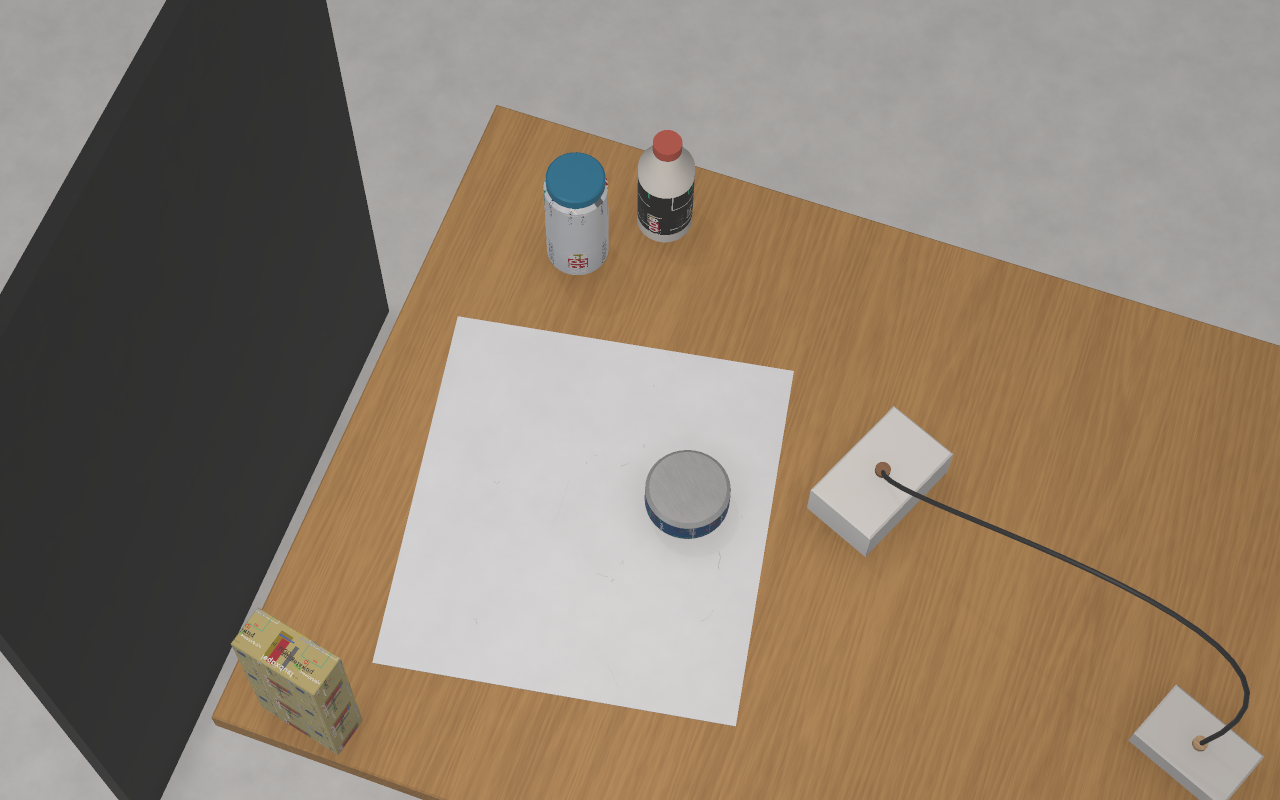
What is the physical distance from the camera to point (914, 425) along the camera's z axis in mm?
2081

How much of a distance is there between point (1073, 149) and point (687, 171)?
106.5 centimetres

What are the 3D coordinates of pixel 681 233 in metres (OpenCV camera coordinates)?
(0.044, -0.177, 2.222)

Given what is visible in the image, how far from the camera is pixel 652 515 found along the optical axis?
2.065 m

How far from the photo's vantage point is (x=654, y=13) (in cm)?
311.7

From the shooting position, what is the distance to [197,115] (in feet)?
6.611

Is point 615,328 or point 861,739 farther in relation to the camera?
point 615,328

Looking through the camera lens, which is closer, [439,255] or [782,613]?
[782,613]

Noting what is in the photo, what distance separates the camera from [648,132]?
3.024 metres

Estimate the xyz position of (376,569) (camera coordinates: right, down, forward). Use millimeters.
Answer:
(-260, 167, 2059)

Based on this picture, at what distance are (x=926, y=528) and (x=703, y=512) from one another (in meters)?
0.227

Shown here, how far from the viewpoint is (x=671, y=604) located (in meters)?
2.045

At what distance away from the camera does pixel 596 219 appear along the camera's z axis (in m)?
2.114

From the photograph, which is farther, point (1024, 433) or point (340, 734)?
point (1024, 433)

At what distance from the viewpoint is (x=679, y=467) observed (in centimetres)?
207.2

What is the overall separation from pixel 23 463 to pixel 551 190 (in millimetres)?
574

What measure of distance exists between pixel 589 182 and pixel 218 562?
748 millimetres

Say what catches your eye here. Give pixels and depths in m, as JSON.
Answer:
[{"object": "jar", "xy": [576, 213], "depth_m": 2.091}, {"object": "bottle", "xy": [665, 188], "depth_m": 2.133}]
